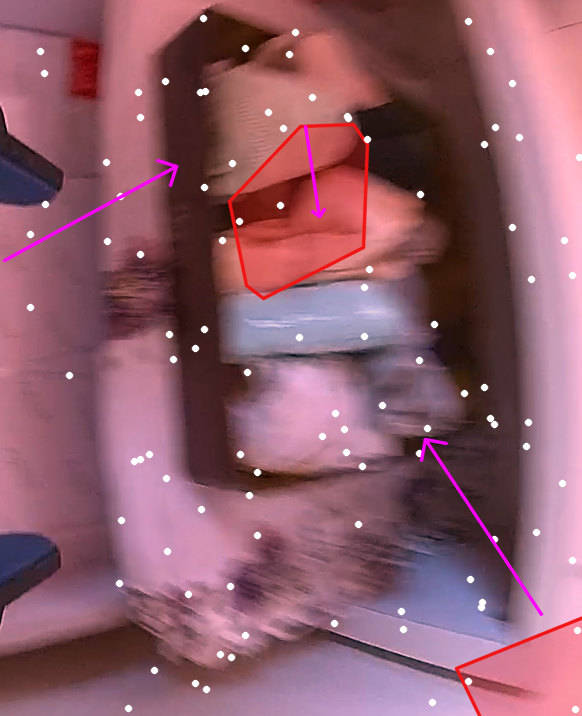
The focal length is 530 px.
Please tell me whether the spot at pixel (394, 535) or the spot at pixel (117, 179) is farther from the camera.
spot at pixel (394, 535)
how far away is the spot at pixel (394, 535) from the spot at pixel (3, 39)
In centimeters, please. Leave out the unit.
53.0
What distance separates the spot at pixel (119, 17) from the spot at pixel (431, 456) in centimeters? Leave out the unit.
45.0
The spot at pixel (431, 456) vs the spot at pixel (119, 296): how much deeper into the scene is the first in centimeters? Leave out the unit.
19.5
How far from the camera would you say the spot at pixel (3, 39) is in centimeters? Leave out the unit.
32.8
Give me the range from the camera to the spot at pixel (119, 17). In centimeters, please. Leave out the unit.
29.6
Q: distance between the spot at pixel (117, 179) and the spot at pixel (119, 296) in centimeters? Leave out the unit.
7.2
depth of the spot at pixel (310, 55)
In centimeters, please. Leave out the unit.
29.9
